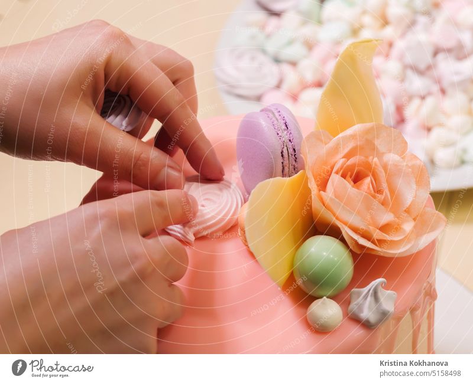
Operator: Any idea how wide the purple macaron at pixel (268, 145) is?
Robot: about 4.9cm
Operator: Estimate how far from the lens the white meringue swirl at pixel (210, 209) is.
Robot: about 42.1cm
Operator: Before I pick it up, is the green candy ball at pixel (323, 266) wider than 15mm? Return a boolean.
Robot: true
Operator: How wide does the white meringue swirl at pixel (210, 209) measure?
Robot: about 4.3cm
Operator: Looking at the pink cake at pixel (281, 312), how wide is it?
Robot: about 13.0cm
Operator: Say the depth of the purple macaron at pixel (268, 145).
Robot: about 39.9cm
